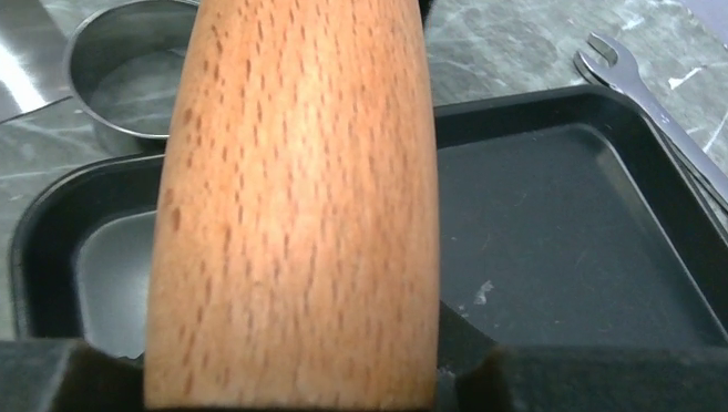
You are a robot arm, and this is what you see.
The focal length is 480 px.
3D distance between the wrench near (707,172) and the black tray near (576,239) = 12.5 centimetres
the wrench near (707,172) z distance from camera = 31.7 centimetres
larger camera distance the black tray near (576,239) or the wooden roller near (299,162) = the black tray
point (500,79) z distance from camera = 31.5 centimetres
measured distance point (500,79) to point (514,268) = 13.2 centimetres
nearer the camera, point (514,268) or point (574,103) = point (514,268)
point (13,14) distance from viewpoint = 24.6 centimetres
